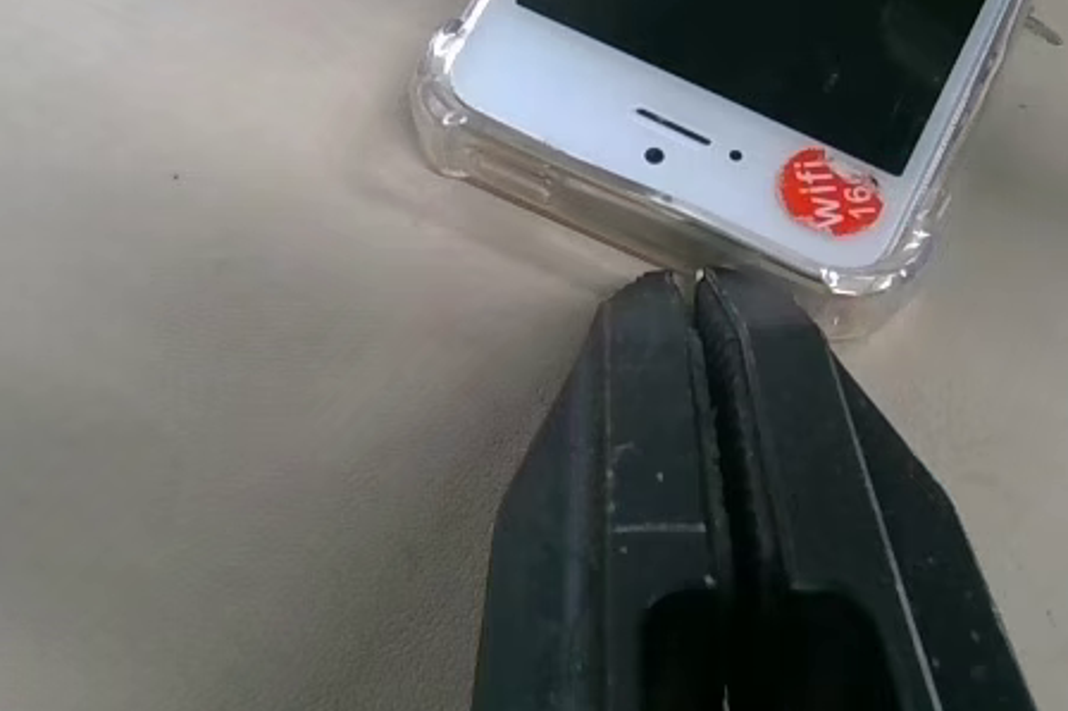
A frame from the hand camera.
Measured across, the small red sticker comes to one centimetre.
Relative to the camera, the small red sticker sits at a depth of ten centimetres.
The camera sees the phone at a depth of eleven centimetres.
